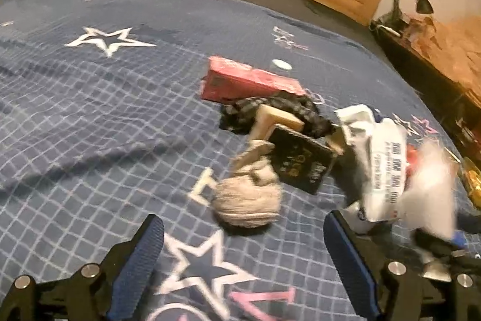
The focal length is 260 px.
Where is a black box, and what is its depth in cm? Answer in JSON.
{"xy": [301, 163], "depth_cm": 22.8}
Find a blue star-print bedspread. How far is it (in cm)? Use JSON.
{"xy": [44, 127], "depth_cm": 17.9}
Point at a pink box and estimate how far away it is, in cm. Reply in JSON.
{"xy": [246, 81], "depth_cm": 28.7}
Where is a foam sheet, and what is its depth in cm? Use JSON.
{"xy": [432, 195], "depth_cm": 16.3}
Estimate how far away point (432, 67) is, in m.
1.067
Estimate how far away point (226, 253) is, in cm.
16.4
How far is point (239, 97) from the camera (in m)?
0.292
